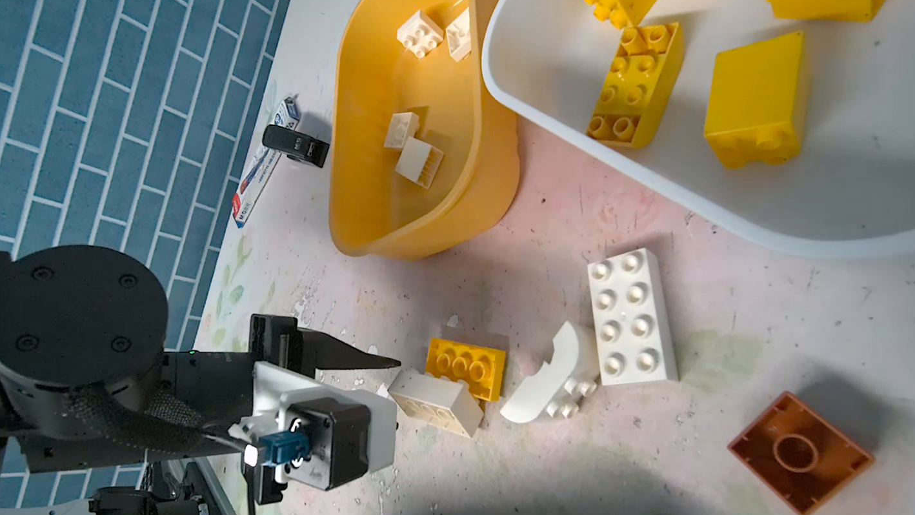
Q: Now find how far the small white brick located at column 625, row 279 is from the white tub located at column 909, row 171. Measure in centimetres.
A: ~11.1 cm.
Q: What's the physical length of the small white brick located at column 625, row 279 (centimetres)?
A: ~6.2 cm.
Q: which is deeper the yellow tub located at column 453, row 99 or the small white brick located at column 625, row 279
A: The yellow tub.
